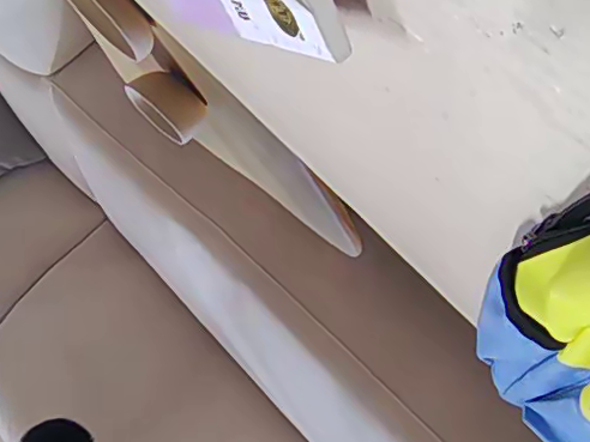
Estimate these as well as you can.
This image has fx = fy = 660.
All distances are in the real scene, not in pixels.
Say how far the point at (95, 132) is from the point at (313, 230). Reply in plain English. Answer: Straight line: 27.1 cm.
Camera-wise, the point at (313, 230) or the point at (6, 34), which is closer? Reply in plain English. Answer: The point at (313, 230) is in front.
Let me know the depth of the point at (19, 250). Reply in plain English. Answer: The camera is 67.8 cm from the point at (19, 250).
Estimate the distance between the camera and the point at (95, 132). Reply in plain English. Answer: Around 70.8 cm.
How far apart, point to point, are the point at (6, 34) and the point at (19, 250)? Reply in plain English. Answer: Straight line: 26.4 cm.
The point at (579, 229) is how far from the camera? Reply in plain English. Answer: I'd estimate 26.4 cm.
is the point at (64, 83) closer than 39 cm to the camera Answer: No.
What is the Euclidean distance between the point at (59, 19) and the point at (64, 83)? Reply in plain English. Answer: Best guess: 7.8 cm.
